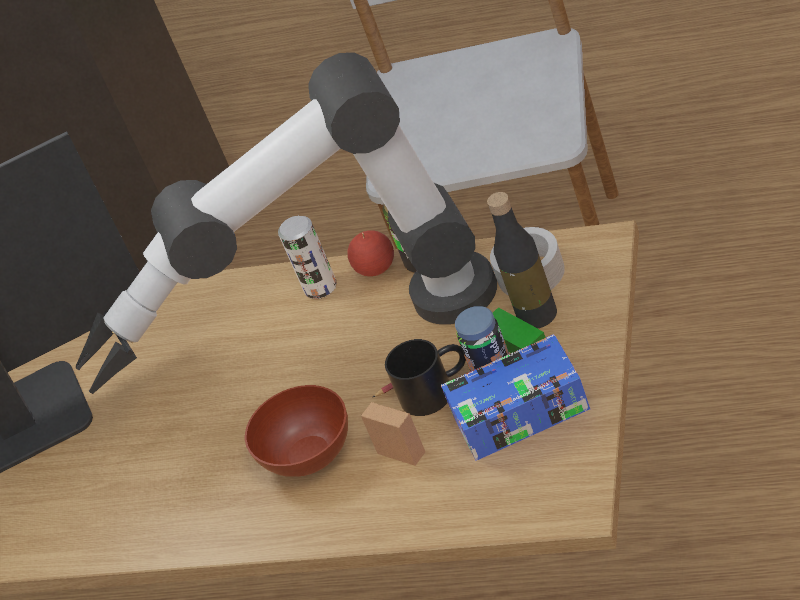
**Question:** How far does the camera sit from the jar near [480, 337]?
**Answer:** Maybe 9.5 feet.

**Question:** Estimate how far the jar near [480, 337] lies from the box near [393, 433] in the physical scene.
**Answer:** I get 0.6 feet.

**Question:** How far do you reckon pixel [461, 421] is from the mug near [420, 375]?
**Answer:** Roughly 0.3 feet.

**Question:** Could you estimate how far pixel [690, 445] is from the camera?
**Answer:** I'd estimate 13.2 feet.

**Question:** What distance is the box near [393, 433] from the camera at?
**Answer:** The camera is 9.5 feet from the box near [393, 433].

**Question:** Using depth, how far is pixel [630, 438] from the bowl near [298, 430]?
**Answer:** Just about 4.0 feet.

**Question:** I want to know how far pixel [630, 438] is from the camera.
**Answer:** Maybe 13.4 feet.

**Question:** What's the distance to the mug near [420, 375] from the camera position?
**Answer:** Its depth is about 9.6 feet.

